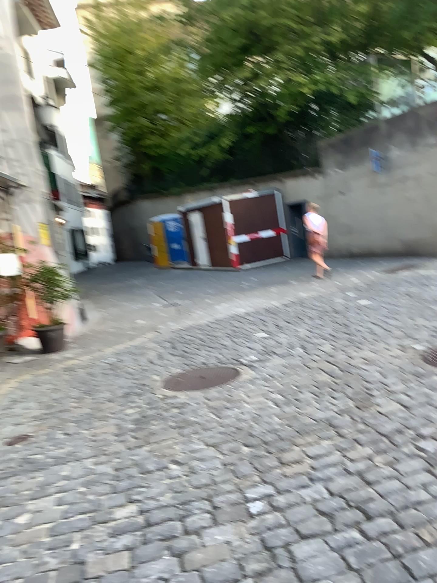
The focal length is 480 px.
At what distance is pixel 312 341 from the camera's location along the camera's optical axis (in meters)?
4.96

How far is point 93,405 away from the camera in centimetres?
405

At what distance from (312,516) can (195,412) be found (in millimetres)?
1559

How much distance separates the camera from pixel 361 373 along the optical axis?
3754 millimetres

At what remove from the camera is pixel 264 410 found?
11.1 feet

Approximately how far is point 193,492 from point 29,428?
6.14 ft

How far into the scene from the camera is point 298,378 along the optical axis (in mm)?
3916

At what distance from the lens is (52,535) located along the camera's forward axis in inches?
88.7

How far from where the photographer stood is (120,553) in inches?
80.4

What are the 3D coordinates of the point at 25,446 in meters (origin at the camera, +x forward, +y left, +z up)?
(3.38, 1.34, -1.12)

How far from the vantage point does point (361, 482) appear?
7.48ft

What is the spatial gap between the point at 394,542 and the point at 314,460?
28.9 inches

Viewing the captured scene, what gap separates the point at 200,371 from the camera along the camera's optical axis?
4.52 m

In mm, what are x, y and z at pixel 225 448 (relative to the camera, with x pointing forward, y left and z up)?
(2875, -47, -971)

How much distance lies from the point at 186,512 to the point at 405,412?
1.49 m

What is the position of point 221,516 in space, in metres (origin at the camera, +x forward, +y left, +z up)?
(2.19, -0.02, -1.05)
